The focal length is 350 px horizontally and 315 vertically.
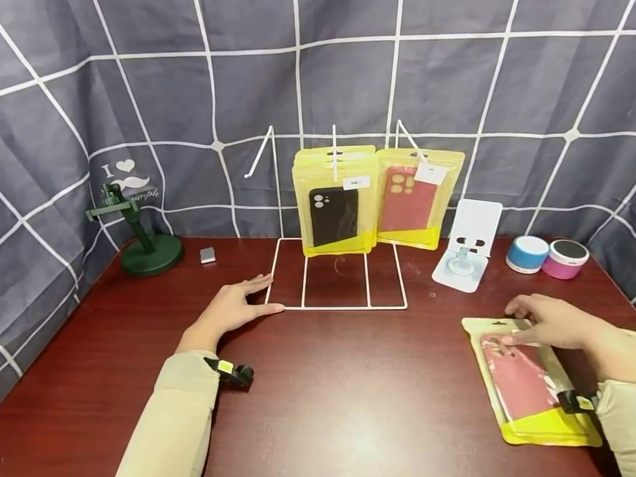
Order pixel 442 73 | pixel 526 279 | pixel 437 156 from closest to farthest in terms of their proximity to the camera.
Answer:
1. pixel 437 156
2. pixel 442 73
3. pixel 526 279

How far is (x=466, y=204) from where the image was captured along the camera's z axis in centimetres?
61.1

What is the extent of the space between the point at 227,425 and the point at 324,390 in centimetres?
14.2

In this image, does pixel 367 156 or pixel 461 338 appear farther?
pixel 461 338

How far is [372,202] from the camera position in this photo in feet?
1.76

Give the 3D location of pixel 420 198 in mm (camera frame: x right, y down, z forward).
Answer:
(159, -68, 538)

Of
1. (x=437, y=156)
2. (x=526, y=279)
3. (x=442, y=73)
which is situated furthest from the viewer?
(x=526, y=279)

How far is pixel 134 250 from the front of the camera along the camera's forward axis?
75.1 cm

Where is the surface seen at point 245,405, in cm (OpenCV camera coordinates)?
(-10.3, 26.5, 49.9)

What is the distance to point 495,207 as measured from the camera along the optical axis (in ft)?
1.97

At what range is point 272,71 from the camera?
0.55 metres

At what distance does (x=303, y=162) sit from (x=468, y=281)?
0.41m

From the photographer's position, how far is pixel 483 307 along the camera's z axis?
0.61m

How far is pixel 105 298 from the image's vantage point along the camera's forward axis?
667 millimetres

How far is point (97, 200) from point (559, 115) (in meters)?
0.86

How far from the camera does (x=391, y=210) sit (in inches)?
22.65

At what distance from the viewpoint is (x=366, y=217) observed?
1.837ft

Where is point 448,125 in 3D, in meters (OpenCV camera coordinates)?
(0.226, -0.218, 0.601)

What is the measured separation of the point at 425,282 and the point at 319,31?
508mm

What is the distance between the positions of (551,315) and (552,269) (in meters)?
0.21

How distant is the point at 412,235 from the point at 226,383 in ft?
1.29

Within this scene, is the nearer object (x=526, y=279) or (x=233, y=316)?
(x=233, y=316)
